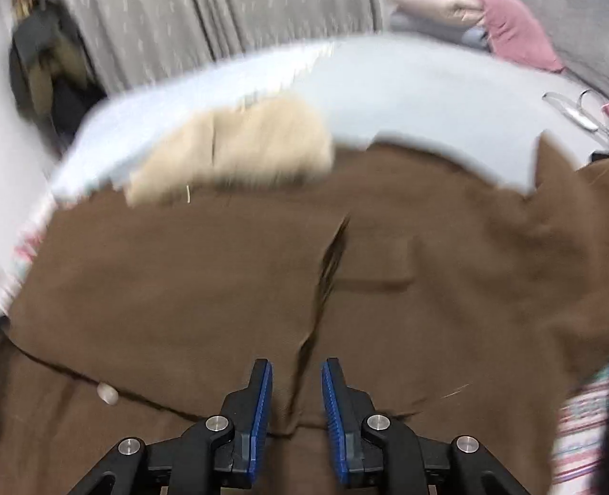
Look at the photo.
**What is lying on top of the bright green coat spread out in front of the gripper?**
The coat is brown, not green

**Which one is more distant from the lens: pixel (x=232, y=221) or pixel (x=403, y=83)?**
Pixel (x=403, y=83).

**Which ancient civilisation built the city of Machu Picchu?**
Machu Picchu was built by the Inca.

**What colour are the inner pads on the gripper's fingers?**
Blue

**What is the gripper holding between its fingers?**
Nothing, it's empty

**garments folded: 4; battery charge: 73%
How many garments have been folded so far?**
4 garments have been folded so far.

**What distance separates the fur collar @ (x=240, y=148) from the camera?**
Around 29.5 cm.

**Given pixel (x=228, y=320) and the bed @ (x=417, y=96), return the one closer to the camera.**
Pixel (x=228, y=320).

